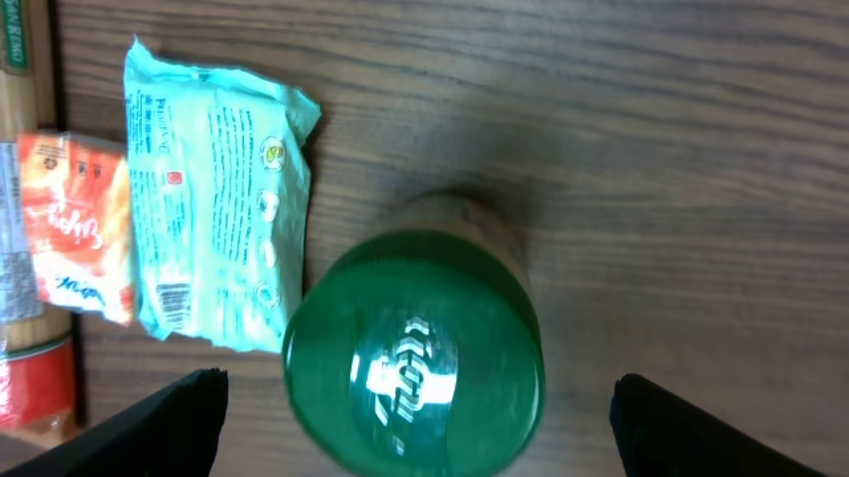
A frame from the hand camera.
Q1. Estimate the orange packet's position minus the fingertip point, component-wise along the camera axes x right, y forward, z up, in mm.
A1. (-138, 75, 59)

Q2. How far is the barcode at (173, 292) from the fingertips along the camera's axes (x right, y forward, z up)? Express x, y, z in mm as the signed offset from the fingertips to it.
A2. (-105, 87, 11)

